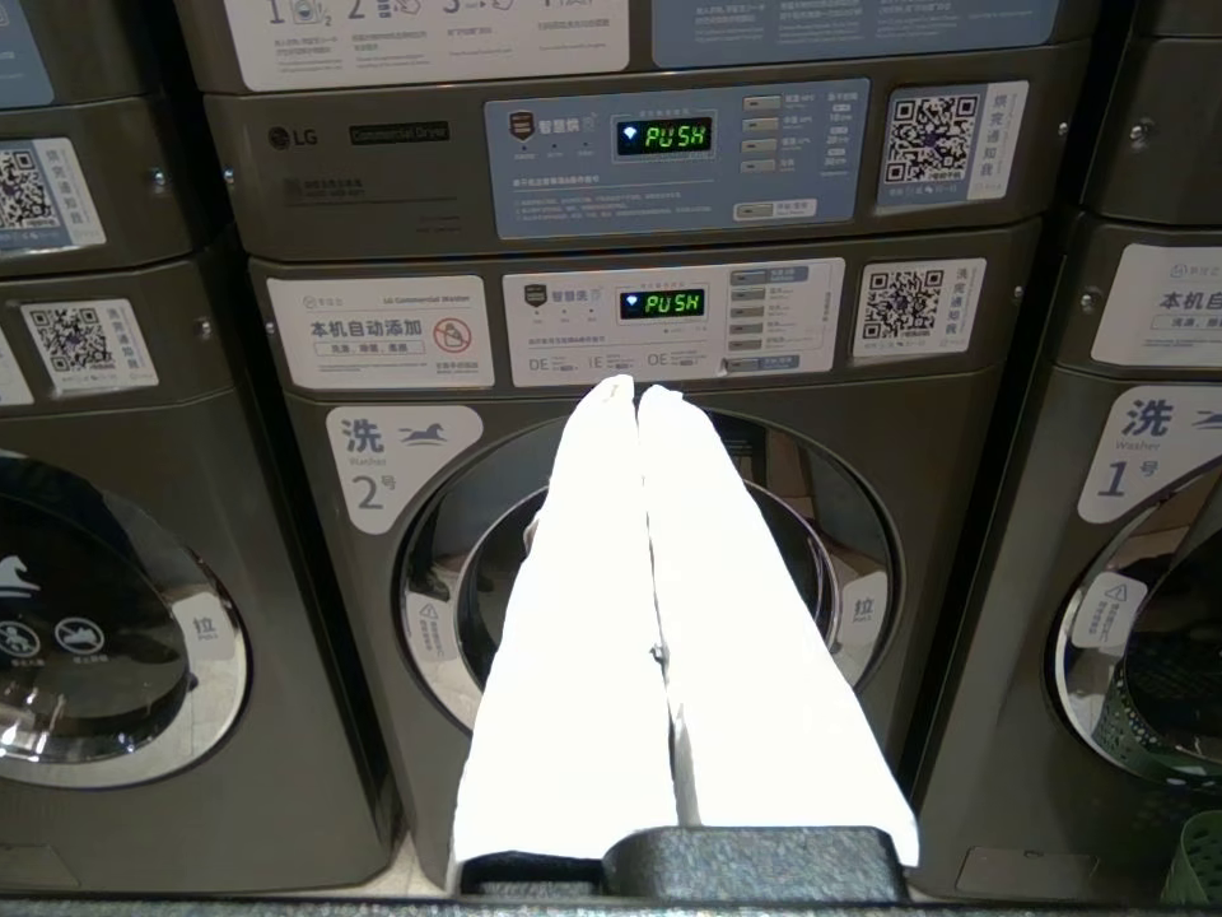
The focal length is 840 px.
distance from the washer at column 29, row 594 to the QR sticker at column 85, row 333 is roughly 15 in
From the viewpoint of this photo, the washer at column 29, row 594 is 37 in away.
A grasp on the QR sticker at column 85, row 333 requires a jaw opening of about 4 in.
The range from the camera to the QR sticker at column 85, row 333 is 29 in.
